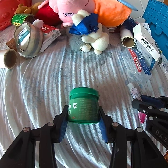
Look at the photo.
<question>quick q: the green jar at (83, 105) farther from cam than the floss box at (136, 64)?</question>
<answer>No</answer>
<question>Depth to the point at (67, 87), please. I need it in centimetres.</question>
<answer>13.9 centimetres</answer>
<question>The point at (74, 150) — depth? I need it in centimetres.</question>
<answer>9.2 centimetres</answer>
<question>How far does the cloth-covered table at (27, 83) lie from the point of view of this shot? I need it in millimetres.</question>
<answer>129 millimetres</answer>
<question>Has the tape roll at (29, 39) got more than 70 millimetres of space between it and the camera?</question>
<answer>Yes</answer>
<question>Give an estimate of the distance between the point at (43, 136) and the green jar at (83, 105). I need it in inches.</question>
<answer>2.1 inches</answer>
